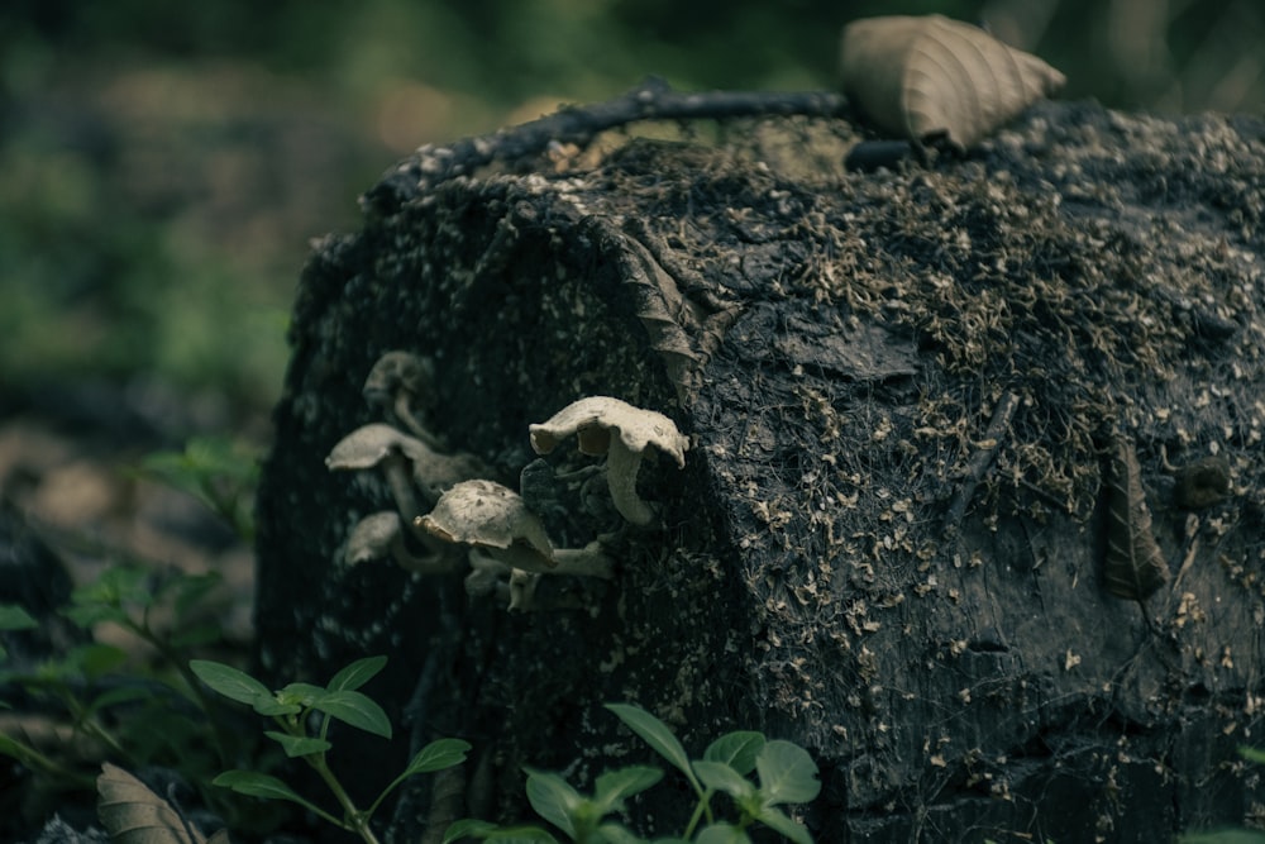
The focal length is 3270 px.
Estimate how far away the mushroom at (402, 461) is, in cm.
90.4
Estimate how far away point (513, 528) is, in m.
0.844
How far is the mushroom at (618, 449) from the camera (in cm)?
83.7
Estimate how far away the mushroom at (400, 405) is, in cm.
93.5
